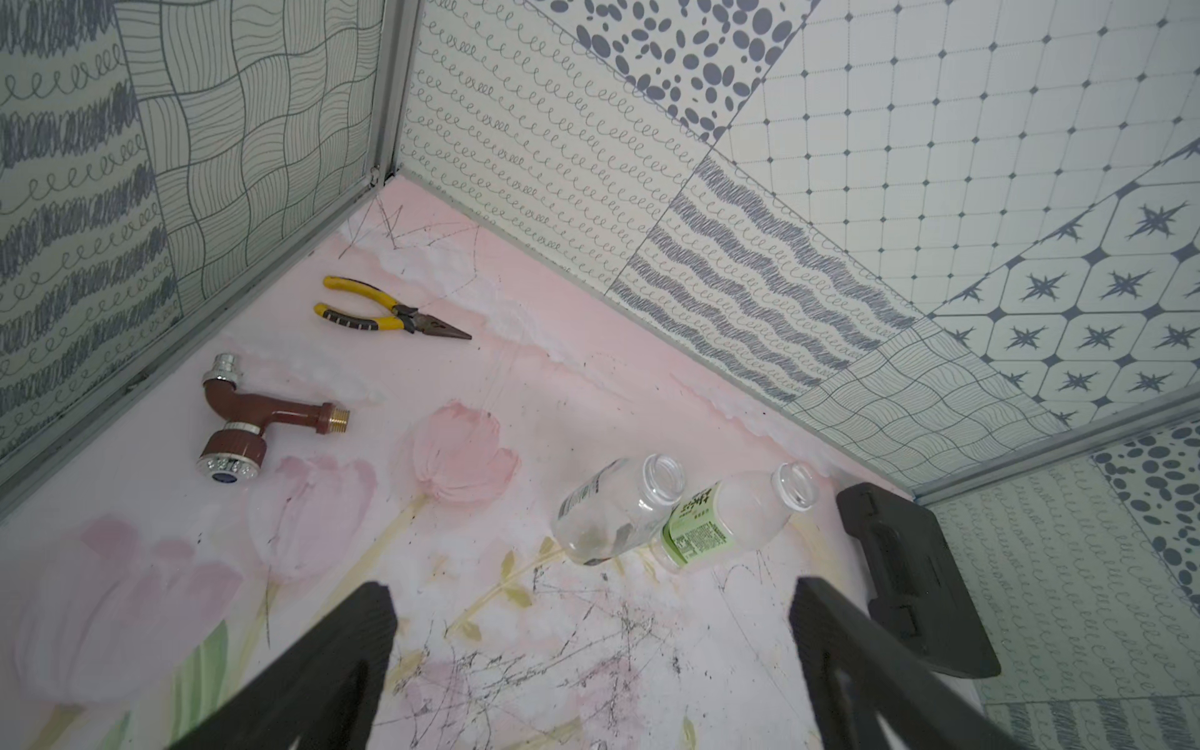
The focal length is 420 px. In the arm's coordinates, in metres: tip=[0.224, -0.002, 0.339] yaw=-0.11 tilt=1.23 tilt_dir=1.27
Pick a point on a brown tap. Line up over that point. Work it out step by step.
Brown tap: at (259, 422)
Spot straight below the gripper: (387, 709)
Offset right in the picture ≈ -0.156 m
Offset up in the picture ≈ 0.172 m
Picture right, in the arm's axes = (cos(yaw), sin(yaw)) = (cos(-0.11), sin(-0.11)) = (0.994, -0.110)
Picture up, in the arm's axes = (-sin(yaw), cos(yaw)) = (0.110, 0.994)
Move = offset right * picture right + offset up * picture up = -0.156 * (0.994, -0.110) + 0.172 * (0.110, 0.994) = (-0.136, 0.188) m
Target = tip + move = (0.224, -0.002) + (-0.136, 0.188) = (0.088, 0.186) m
Length of the move = sqrt((-0.136)^2 + 0.188^2) = 0.232 m
Lined up to begin with (within 0.02 m)? 0.232 >= 0.02, so no
